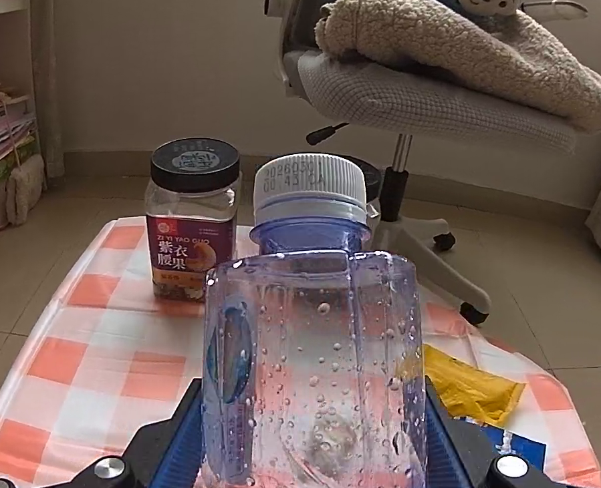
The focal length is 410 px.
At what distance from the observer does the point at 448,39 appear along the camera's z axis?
466 millimetres

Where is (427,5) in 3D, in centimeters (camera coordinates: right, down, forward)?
(16.4, -32.4, 46.5)

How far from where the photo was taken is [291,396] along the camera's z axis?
0.082 meters

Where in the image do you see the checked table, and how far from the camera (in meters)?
[98, 338], 0.398 meters

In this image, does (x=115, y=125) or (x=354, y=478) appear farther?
(x=115, y=125)

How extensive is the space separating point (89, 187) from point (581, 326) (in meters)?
1.553

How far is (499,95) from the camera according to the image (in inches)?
20.68

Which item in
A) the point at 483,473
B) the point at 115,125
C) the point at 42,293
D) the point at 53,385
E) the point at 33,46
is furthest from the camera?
the point at 115,125

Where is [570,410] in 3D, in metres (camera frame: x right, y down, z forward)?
(0.313, 0.185, 0.372)

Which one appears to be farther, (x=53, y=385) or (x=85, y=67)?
(x=85, y=67)

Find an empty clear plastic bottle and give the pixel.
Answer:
[312, 412]

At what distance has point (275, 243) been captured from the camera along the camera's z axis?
10.5cm

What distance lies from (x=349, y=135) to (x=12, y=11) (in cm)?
117.0

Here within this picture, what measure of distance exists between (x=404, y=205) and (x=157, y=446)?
1338 millimetres

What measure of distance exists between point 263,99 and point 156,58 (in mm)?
360

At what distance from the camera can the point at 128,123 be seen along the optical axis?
48.12 inches

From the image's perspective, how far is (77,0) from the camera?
0.973 m

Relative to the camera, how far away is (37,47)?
958 mm

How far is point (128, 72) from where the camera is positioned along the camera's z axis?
112.9 centimetres

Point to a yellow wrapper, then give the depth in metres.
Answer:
(473, 388), 0.371 metres
